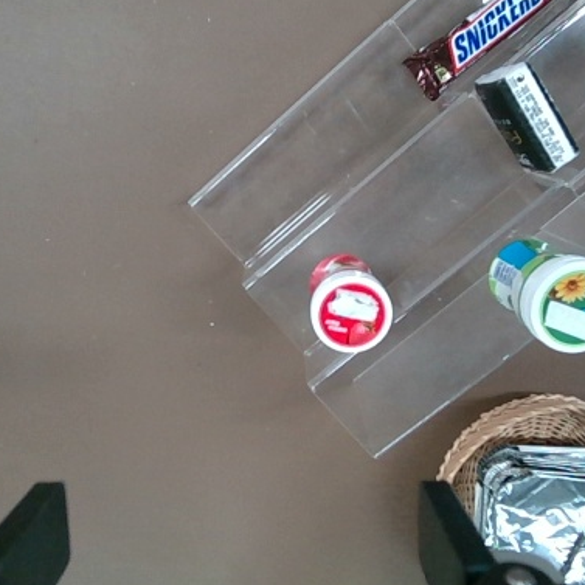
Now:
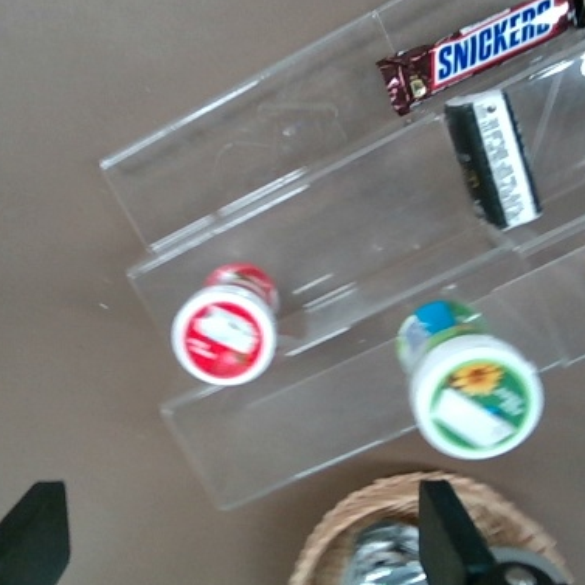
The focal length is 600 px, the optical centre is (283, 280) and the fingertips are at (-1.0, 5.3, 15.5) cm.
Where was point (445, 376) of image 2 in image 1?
[548, 292]
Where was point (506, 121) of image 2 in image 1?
[534, 85]
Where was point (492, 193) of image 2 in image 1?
[536, 144]
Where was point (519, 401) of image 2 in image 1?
out of view
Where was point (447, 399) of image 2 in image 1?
[553, 310]
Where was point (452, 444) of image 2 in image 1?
[563, 344]
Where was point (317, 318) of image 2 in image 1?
[408, 286]
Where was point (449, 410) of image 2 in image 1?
[556, 318]
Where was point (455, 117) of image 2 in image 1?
[490, 91]
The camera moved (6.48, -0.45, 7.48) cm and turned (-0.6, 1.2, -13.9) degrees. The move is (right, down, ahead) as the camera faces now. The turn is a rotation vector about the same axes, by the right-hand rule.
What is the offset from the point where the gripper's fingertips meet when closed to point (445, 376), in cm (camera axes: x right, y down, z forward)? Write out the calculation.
Same point in image 1: (548, 292)
Lens distortion: small
Corrected for the turn = (548, 292) rotated by (0.6, -1.2, 13.9) degrees = (523, 347)
Shift in x = 523 − 445 = 78 px
Pixels from centre = 523 − 283 = 240 px
Depth = (focal length × move right − pixels from centre × move ahead) / shift = (600 × 6.48 − 240 × 7.48) / 78 = (3888 − 1795.2) / 78 = 2092.8 / 78 = 26.8 cm
Right of the camera = (x − centre x) × depth / focal length = (445 − 283) × 26.8 / 600 = 7.2 cm
Down from the camera = (y − centre y) × depth / focal length = (376 − 280) × 26.8 / 600 = 4.3 cm
From the fingertips = (right, down, depth) − fingertips = (7.2, 4.3, 26.8) − (-1.0, 5.3, 15.5) = (8.2, -1.0, 11.3) cm
If I closed now, would that point be between the fingertips? no
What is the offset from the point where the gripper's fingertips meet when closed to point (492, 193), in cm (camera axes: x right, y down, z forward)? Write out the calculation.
Same point in image 1: (536, 144)
Lens distortion: small
Corrected for the turn = (536, 144) rotated by (0.6, -1.2, 13.9) degrees = (548, 202)
Shift in x = 548 − 492 = 56 px
Pixels from centre = 548 − 283 = 265 px
Depth = (focal length × move right − pixels from centre × move ahead) / shift = (600 × 6.48 − 265 × 7.48) / 56 = (3888 − 1982.2) / 56 = 1905.8 / 56 = 34.0 cm
Right of the camera = (x − centre x) × depth / focal length = (492 − 283) × 34.0 / 600 = 11.8 cm
Down from the camera = (y − centre y) × depth / focal length = (193 − 280) × 34.0 / 600 = -4.9 cm
From the fingertips = (right, down, depth) − fingertips = (11.8, -4.9, 34.0) − (-1.0, 5.3, 15.5) = (12.8, -10.2, 18.5) cm
If I closed now, would that point be between the fingertips? no
